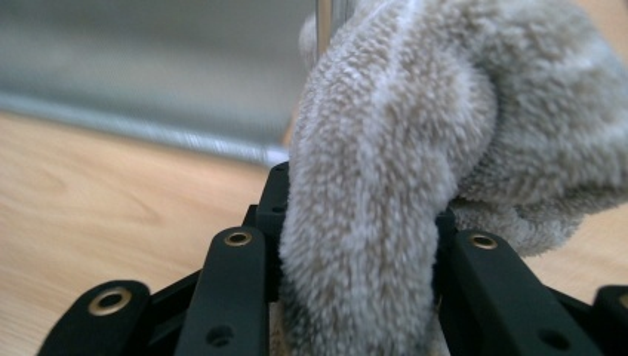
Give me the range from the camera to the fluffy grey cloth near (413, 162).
Approximately 0.067 meters
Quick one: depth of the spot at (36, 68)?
Approximately 0.186 meters
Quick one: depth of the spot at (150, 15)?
Approximately 0.216 meters
